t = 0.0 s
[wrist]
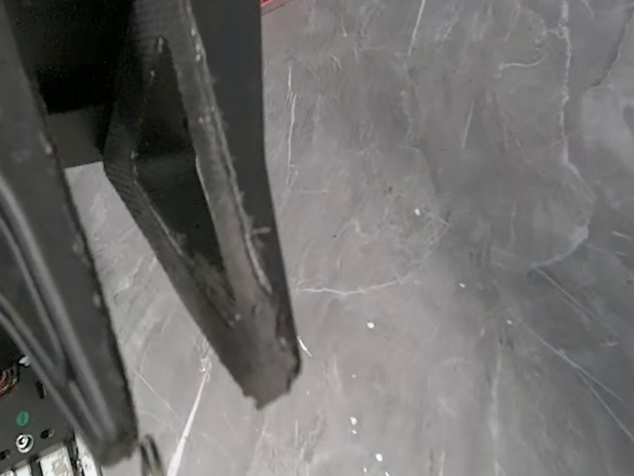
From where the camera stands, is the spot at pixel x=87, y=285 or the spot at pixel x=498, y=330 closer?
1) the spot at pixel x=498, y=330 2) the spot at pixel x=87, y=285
2)

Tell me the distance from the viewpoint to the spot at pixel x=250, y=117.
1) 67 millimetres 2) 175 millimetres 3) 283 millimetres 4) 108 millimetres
4)

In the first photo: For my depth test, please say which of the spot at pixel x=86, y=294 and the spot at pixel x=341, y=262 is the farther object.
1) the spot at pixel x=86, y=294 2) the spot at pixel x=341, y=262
2)

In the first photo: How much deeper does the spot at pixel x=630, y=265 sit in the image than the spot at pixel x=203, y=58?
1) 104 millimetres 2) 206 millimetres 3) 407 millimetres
3)

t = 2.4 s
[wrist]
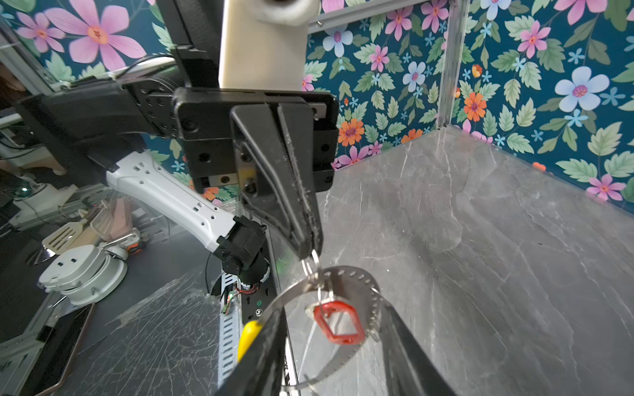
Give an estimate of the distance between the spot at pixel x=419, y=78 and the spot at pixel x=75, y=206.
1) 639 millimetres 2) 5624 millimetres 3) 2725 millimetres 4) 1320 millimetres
4)

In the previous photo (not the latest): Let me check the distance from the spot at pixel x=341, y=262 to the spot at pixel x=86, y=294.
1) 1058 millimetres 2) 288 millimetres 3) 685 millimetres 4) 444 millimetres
4)

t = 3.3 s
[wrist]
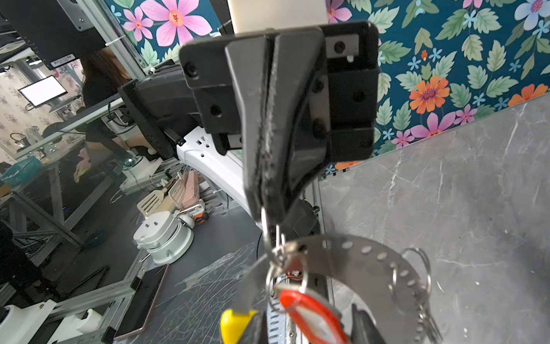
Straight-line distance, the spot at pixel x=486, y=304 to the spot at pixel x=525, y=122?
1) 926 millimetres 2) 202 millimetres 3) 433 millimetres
3)

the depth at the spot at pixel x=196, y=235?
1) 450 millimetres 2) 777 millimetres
2)

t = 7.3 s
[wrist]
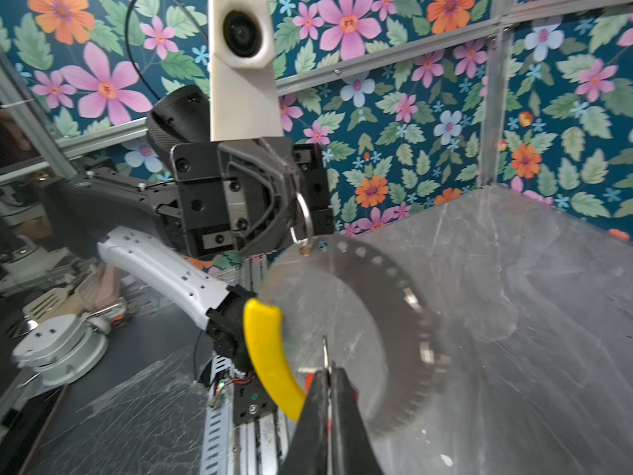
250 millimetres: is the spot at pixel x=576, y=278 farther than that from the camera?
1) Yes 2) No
1)

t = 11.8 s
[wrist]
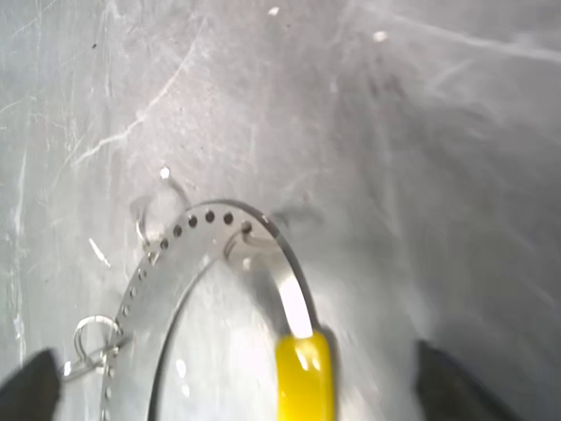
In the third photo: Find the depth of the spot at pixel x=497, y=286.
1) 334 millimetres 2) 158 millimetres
1)

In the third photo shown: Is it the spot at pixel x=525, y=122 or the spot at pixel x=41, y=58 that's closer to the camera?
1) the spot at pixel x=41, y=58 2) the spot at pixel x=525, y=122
2)

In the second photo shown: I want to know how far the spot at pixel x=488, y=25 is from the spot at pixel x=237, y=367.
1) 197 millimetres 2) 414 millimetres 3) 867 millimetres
3)

